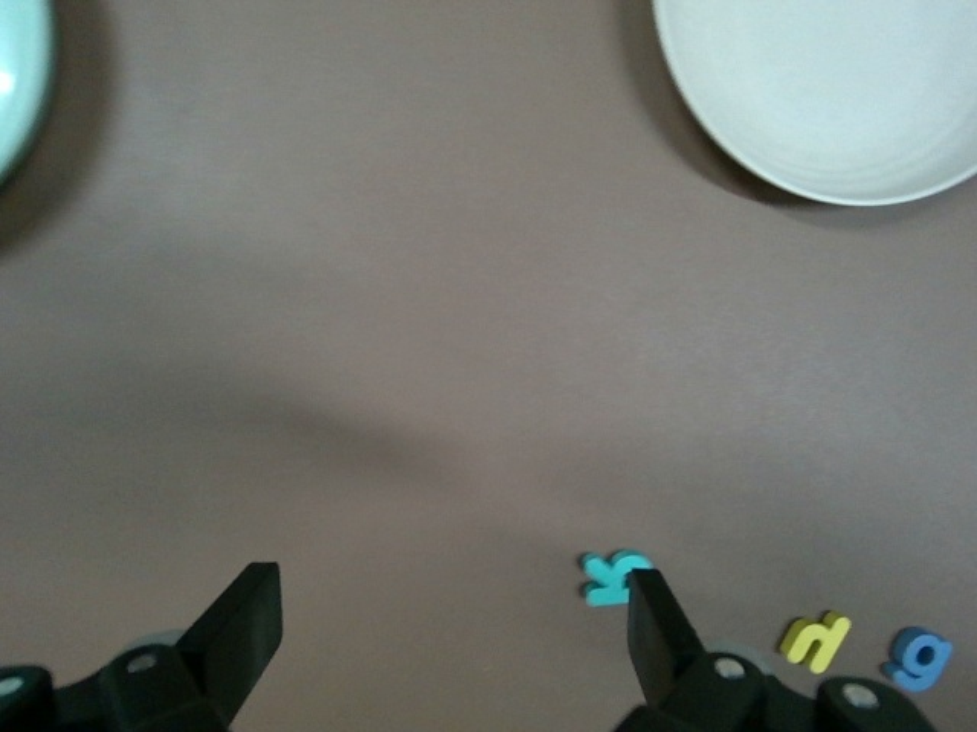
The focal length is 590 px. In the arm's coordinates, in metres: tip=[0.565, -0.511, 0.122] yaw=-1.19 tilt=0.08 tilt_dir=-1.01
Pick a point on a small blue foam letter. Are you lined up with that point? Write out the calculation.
Small blue foam letter: at (921, 654)
Spot straight below the gripper: (453, 476)
Gap right in the image ≈ 0.255 m
Gap up in the image ≈ -0.109 m
Image right, in the arm's axes = (cos(yaw), sin(yaw)) = (cos(-1.19), sin(-1.19)) = (0.372, -0.928)
Image up, in the arm's axes = (-sin(yaw), cos(yaw)) = (0.928, 0.372)
Move = gap right × image right + gap up × image up = 0.255 × (0.372, -0.928) + (-0.109) × (0.928, 0.372) = (-0.006, -0.277) m
Goal = tip + move = (0.565, -0.511) + (-0.006, -0.277) = (0.559, -0.788) m
Length of the move = √((-0.006)² + (-0.277)²) = 0.277 m
Lined up (within 0.02 m)? 0.277 ≥ 0.02, so no
